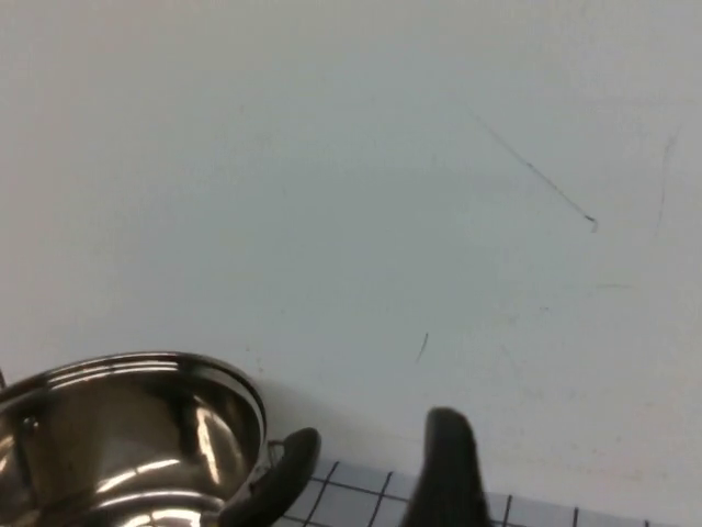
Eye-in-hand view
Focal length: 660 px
Input: Distance of the point at 33,164 relative to the point at 360,231, in m?
Output: 0.286m.
Input: Hey, which is nearer the camera, the point at 360,231 or the point at 33,164?
Output: The point at 360,231.
Input: In this photo, does the point at 80,267 lie less than 0.9m from the point the shot was taken from?
Output: Yes.
